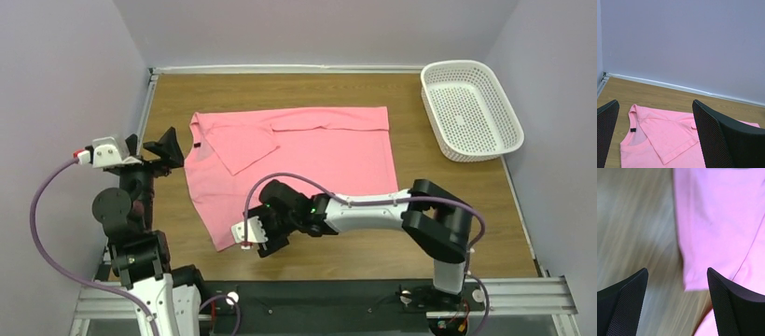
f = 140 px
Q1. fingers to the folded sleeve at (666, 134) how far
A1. Approximately 40.8cm.

